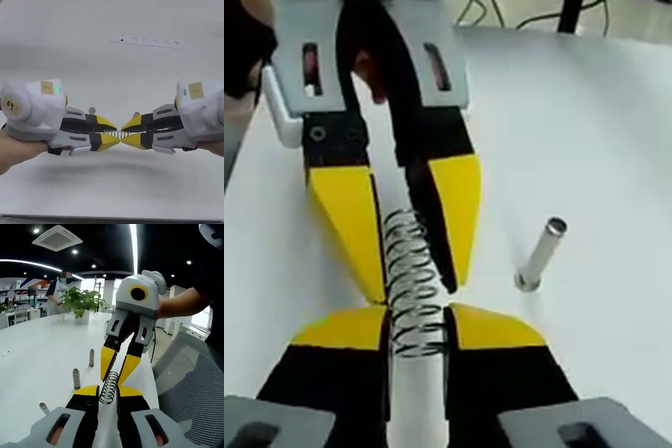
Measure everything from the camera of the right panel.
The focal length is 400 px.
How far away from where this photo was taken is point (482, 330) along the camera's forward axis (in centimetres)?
10.1

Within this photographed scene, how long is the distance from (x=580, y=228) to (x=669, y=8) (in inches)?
192.93

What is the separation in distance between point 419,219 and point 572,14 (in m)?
0.634

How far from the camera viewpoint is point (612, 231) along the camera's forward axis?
0.295 meters

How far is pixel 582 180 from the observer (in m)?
0.330

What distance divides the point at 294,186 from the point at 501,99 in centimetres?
22.9

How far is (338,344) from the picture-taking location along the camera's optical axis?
0.300 ft

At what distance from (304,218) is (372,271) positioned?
155 millimetres

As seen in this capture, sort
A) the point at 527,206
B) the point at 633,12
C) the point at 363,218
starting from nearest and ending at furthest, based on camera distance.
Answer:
1. the point at 363,218
2. the point at 527,206
3. the point at 633,12

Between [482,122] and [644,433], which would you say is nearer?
[644,433]

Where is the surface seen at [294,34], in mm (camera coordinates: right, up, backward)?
(-61, 74, -140)

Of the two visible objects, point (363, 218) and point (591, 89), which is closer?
point (363, 218)

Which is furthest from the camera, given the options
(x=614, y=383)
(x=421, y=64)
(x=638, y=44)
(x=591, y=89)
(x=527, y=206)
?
(x=638, y=44)

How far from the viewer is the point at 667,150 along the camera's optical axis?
378 mm

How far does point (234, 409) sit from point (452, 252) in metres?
0.093

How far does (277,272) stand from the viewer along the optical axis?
0.235 metres

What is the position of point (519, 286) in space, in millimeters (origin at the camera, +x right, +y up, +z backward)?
(46, -41, -256)

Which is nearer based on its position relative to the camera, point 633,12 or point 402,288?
point 402,288

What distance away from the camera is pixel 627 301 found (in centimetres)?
25.4

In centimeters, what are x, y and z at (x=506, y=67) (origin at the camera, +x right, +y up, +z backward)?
(7.3, 18.5, -45.2)

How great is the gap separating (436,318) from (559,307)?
142 millimetres

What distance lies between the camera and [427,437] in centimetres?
18.6

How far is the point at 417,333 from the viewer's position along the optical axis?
0.407 feet
